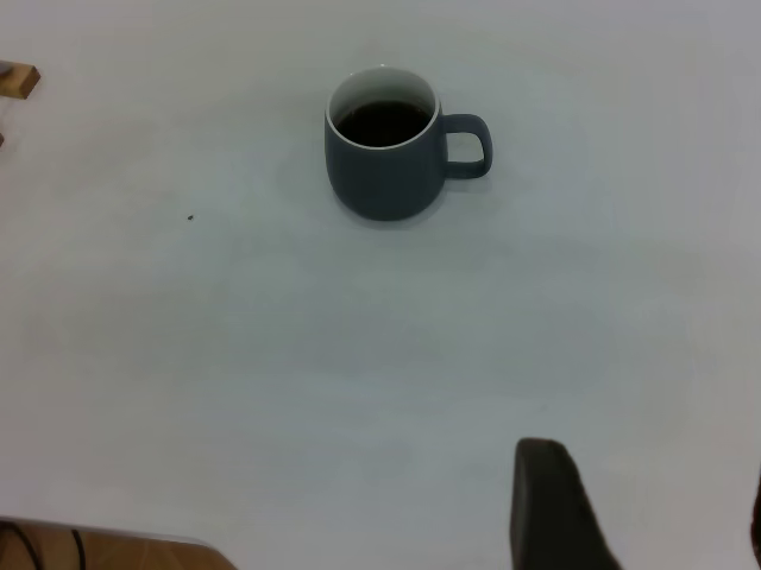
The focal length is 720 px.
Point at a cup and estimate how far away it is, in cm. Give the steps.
Location: (384, 181)
Edges: (359, 71), (434, 199)
Size in the image = sqrt((434 - 359)**2 + (199 - 71)**2) = 148 px
Real size ~ 10.9 cm
Depth = focal length * real size / size in the image = 720 * 10.9 / 148 = 53.0 cm
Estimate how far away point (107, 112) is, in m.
0.614
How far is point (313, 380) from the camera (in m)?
0.495
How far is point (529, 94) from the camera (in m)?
0.608
